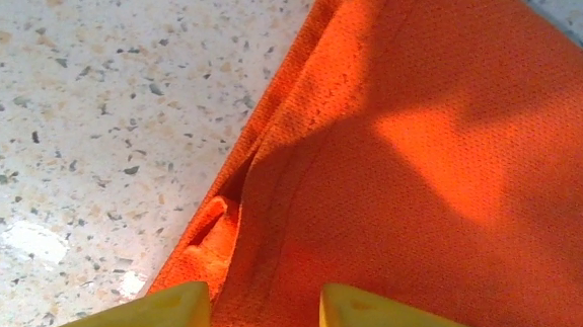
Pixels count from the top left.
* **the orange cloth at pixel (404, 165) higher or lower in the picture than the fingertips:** higher
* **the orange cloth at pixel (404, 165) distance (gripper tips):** 6.5 centimeters
